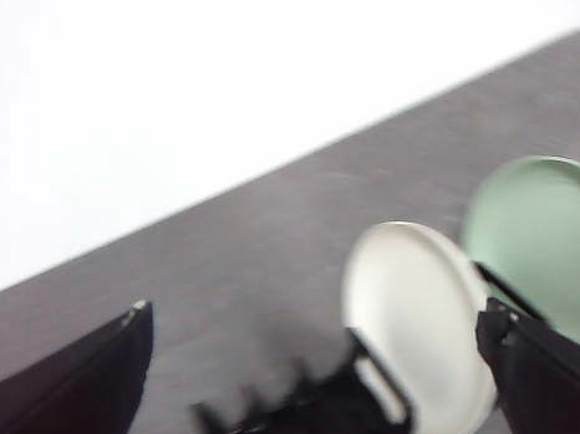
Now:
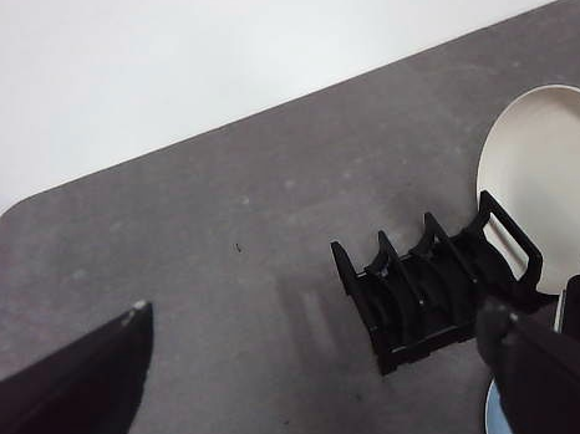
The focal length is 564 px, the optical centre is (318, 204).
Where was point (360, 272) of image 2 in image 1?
[231, 430]
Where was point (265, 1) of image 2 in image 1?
[122, 127]
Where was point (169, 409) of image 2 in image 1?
out of view
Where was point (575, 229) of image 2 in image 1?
[442, 367]
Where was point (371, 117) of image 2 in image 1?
[245, 235]
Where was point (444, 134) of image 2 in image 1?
[319, 252]
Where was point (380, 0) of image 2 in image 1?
[245, 116]
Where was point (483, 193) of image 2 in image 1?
[348, 330]
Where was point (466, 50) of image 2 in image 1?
[336, 157]
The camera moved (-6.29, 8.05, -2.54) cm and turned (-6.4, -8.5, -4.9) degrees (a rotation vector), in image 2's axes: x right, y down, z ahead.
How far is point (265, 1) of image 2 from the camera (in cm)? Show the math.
In image 1: (122, 127)
Lens distortion: small
Without the rotation = (122, 127) rotated by (6.4, 8.5, 4.9) degrees = (218, 53)
Disparity in y = 53 - 1 = 52 px
Pixels from centre = 53 - 204 = -151 px
Depth = (focal length * move down - pixels from centre * move ahead) / disparity = (564 * 8.05 - (-151) * (-2.54)) / 52 = (4540.2 - 383.54) / 52 = 4156.66 / 52 = 79.9 cm
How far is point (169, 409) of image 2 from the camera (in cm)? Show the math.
In image 1: out of view, so can't triangulate
Estimated depth: about 57.5 cm
